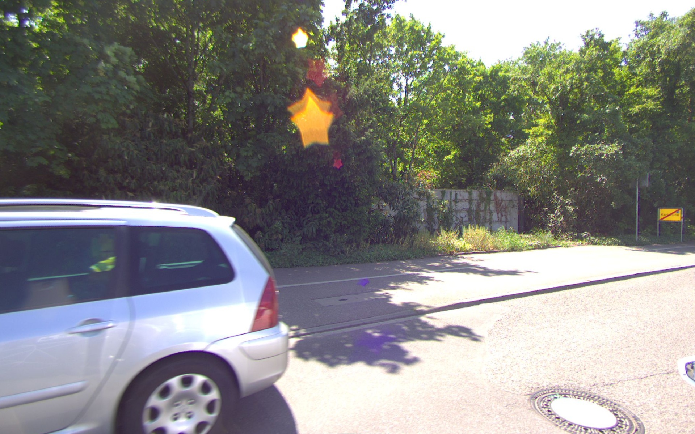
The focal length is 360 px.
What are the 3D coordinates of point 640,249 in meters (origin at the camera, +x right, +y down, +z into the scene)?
(11.06, 1.09, 13.56)

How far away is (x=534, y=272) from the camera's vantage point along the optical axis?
8.00 metres

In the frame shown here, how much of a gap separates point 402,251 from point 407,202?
1838mm

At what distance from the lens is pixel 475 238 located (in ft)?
44.0

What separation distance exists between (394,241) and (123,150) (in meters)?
7.57

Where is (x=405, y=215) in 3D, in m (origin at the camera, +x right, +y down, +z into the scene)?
(1.83, -0.13, 11.63)

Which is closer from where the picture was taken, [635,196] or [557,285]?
[557,285]

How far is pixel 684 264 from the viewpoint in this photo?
1029cm

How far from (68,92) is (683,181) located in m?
30.6

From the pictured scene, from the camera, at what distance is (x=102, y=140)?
7950mm

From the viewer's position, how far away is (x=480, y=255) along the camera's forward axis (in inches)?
423

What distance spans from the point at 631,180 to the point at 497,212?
622 cm

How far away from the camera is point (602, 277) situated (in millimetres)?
8069

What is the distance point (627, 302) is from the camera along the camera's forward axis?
19.3ft

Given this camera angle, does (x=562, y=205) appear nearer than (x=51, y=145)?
No

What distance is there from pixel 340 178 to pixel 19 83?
709cm

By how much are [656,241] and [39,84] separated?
23.6 metres

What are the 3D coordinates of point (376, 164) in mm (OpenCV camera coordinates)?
(971, -1946, 13039)

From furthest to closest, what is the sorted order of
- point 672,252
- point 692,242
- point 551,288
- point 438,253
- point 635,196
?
1. point 635,196
2. point 692,242
3. point 672,252
4. point 438,253
5. point 551,288

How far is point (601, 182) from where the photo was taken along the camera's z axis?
1618 centimetres

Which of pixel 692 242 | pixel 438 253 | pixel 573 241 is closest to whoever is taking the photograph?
pixel 438 253

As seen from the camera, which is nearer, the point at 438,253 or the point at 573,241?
the point at 438,253

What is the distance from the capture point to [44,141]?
848 centimetres
